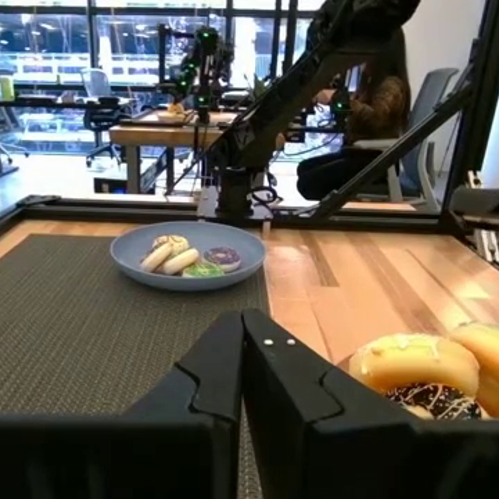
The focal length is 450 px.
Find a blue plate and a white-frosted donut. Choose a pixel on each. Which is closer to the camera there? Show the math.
Blue plate: at (207, 234), depth ≈ 67.6 cm
White-frosted donut: at (161, 254), depth ≈ 55.3 cm
Comparison: 55.3 < 67.6
Answer: white-frosted donut
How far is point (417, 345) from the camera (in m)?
0.29
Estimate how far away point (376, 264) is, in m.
0.64
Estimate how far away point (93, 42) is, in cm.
412.6
